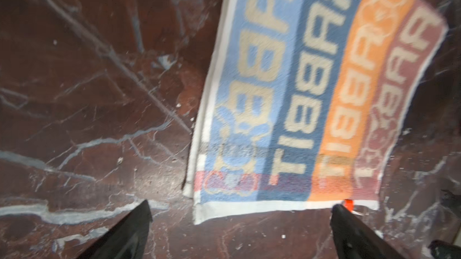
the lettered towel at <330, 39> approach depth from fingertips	13.3cm
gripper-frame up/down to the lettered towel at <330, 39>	6.3cm up
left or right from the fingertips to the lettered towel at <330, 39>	right
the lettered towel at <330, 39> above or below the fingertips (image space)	above
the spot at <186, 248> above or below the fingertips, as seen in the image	below
